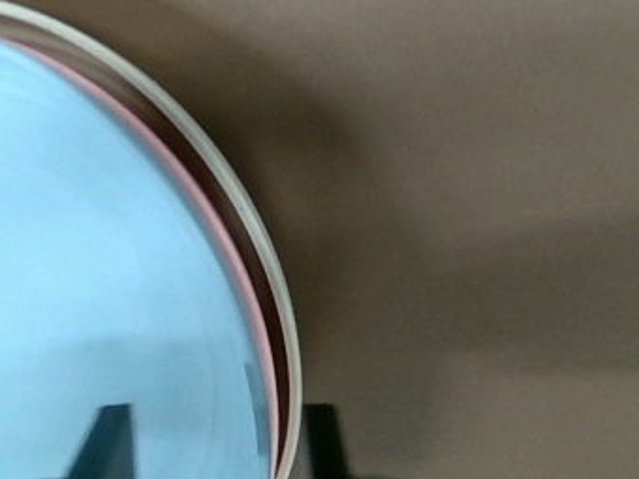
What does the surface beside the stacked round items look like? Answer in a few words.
A plain brown surface
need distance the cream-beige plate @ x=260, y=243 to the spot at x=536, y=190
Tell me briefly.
2.7 inches
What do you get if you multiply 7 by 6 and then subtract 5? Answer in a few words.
Thirty-seven
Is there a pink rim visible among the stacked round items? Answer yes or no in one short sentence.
Yes, a pink rim is visible in the stack.
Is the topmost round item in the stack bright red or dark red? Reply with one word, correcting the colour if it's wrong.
Blue
